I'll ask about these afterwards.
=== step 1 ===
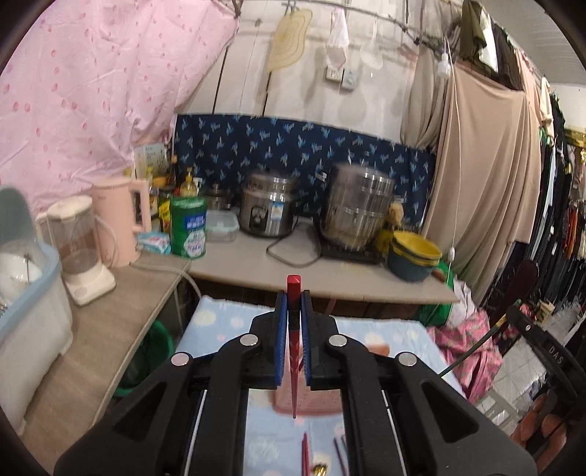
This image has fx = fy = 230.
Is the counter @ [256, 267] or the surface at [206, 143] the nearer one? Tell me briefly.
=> The nearer one is the counter @ [256, 267].
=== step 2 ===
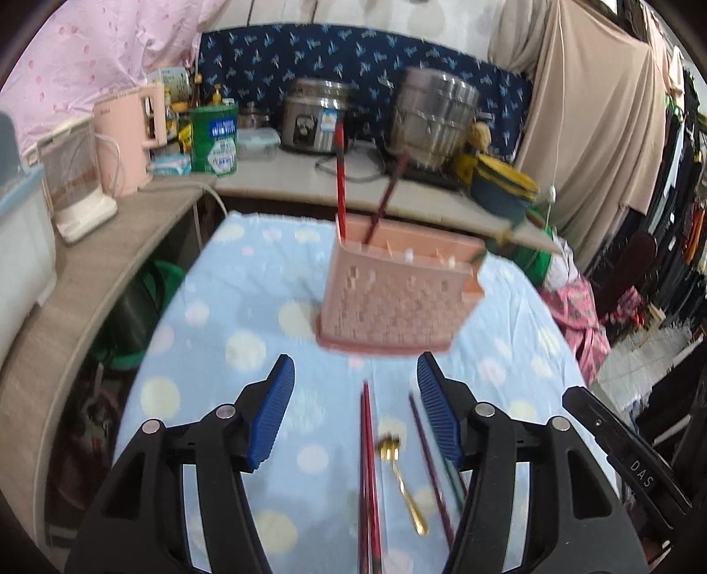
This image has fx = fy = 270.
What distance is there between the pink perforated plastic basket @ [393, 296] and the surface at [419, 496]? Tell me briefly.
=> Approximately 0.211 m.
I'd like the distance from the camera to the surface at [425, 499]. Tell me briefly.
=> Maybe 0.205 m.
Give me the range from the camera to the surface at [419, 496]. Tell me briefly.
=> Approximately 0.207 m.
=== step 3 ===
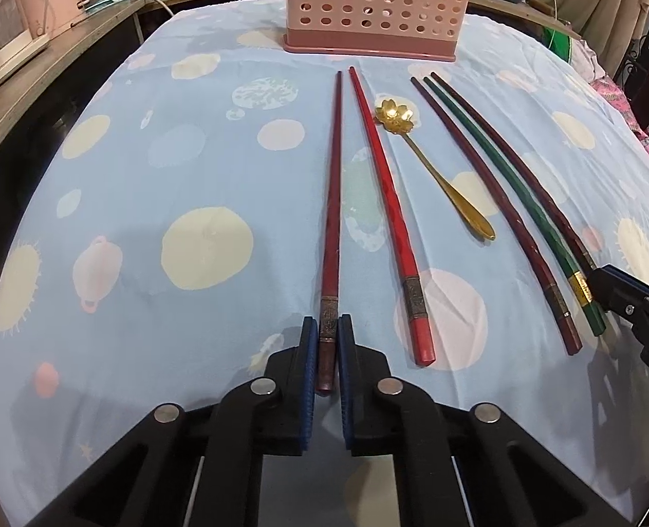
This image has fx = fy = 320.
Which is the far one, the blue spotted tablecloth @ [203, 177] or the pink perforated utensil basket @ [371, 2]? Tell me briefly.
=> The farther one is the pink perforated utensil basket.
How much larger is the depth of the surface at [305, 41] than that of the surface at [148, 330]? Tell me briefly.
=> Around 0.120 m, I think.
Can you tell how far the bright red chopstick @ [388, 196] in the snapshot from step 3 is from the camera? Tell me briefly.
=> I'd say 0.161 m.
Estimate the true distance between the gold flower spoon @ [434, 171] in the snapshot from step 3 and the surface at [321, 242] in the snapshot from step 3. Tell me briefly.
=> Straight line: 0.085 m.
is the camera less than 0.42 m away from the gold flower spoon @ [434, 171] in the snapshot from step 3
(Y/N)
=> Y
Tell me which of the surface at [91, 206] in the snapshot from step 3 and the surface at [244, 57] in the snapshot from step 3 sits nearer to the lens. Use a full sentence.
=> It looks like the surface at [91, 206] in the snapshot from step 3 is nearer.
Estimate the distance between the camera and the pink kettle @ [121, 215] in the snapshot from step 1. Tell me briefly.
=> About 0.477 m.
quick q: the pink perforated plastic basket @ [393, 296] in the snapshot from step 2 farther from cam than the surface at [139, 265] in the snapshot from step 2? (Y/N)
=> N
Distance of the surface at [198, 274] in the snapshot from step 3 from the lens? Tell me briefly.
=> Estimated at 0.138 m.
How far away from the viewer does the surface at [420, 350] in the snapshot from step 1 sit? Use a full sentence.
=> The camera is 0.508 m from the surface at [420, 350] in the snapshot from step 1.
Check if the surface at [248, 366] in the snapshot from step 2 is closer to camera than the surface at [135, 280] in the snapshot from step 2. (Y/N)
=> Y
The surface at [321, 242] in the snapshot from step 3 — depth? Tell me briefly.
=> It's roughly 0.149 m from the lens.
